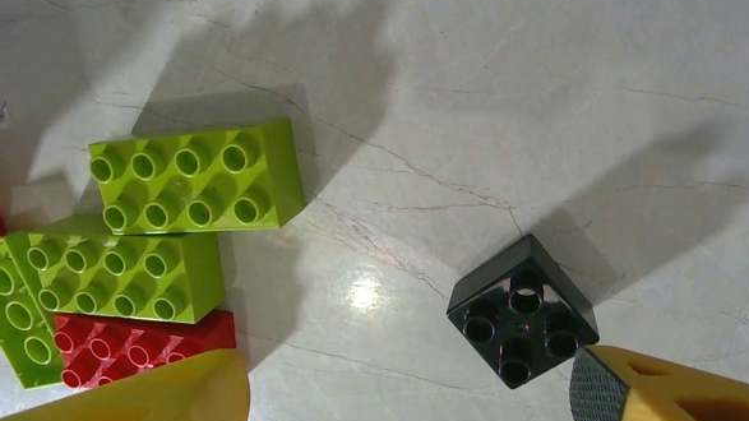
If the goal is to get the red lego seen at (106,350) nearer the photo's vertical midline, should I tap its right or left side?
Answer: left
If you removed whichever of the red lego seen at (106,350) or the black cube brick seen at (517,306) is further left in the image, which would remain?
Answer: the black cube brick
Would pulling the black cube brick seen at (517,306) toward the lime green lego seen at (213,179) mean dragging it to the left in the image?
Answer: yes
